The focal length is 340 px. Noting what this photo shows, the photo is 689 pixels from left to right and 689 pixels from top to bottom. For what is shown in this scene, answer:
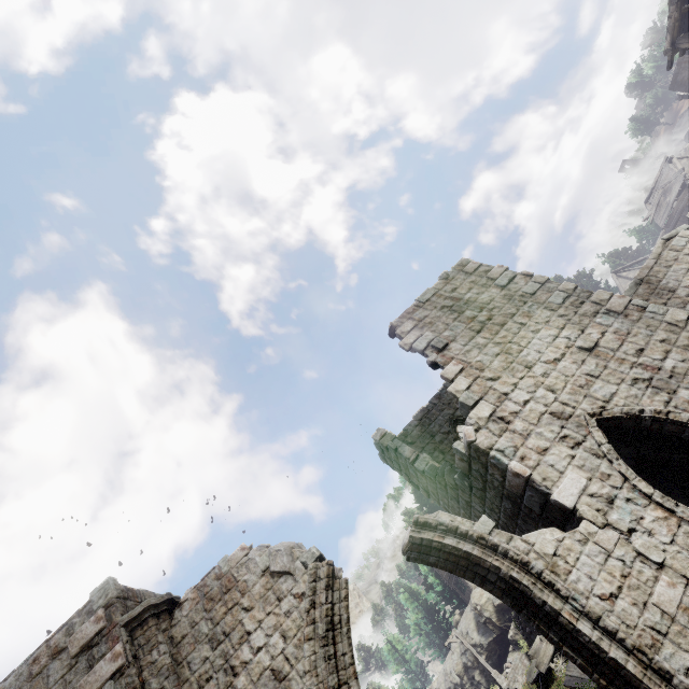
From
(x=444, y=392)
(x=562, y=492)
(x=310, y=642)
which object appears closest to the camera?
(x=310, y=642)

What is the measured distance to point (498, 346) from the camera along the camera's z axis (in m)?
9.13

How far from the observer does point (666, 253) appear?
11.5m

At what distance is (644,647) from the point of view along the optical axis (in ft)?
15.3

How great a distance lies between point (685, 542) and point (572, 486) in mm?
1583

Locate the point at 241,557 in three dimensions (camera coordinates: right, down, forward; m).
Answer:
(-2.10, 4.35, 7.05)

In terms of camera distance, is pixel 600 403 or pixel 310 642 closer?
pixel 310 642

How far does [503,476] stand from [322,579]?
4.22 m

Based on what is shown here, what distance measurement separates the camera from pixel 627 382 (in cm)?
753

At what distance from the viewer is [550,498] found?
646cm

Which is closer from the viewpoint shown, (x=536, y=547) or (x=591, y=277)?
(x=536, y=547)

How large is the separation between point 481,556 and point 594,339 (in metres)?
5.87

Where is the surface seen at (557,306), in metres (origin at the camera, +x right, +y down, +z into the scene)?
(5.92, -1.06, 9.59)

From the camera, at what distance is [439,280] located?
11742 mm

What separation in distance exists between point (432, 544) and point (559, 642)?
7.06 ft

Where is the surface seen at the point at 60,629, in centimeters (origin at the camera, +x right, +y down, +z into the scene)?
(-543, 545, 659)

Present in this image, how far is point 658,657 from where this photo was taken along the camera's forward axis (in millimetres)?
4566

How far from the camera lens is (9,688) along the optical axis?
6.14 metres

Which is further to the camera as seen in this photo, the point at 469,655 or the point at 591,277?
the point at 591,277

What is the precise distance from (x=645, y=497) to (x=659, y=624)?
1.86 meters

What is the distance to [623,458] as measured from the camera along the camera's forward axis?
10.5 meters

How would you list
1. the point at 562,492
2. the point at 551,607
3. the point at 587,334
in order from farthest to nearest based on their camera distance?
the point at 587,334 → the point at 562,492 → the point at 551,607

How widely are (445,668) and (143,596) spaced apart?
49.3 meters
